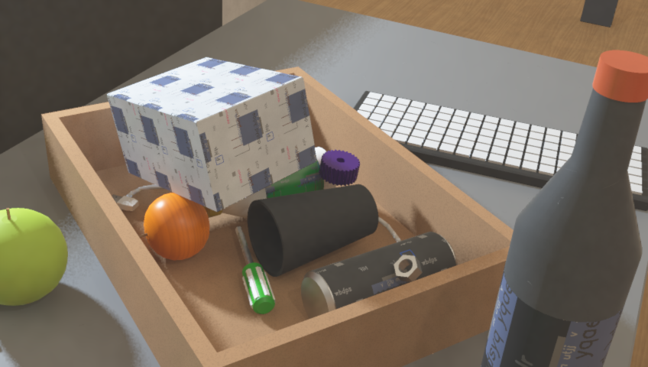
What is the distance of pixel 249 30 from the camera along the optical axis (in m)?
1.225

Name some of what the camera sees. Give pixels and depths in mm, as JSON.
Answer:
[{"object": "screwdriver", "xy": [255, 280], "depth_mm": 681}, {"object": "USB stick", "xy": [125, 202], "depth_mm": 780}, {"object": "cup", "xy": [309, 225], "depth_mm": 691}, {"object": "keyboard", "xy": [485, 142], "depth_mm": 932}]

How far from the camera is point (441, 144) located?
3.044 feet

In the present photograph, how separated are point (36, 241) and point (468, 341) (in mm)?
366

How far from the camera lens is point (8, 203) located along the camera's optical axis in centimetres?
79.1

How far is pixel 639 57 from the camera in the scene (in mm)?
426

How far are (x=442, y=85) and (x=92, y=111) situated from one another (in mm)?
502

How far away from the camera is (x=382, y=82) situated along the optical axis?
3.600ft

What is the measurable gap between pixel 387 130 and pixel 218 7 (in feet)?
2.021

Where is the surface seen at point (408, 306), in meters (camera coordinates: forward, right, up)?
(0.600, 0.064, -0.093)

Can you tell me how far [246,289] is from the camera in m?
0.683

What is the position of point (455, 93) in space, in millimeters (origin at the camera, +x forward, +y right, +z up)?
(1082, 181, 123)

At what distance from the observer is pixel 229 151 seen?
0.660 meters

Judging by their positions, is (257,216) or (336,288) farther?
(257,216)

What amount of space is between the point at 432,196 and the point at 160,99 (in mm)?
266

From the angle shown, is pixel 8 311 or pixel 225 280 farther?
pixel 225 280

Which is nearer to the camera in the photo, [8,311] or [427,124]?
[8,311]

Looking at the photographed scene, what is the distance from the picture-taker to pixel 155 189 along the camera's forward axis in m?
0.825
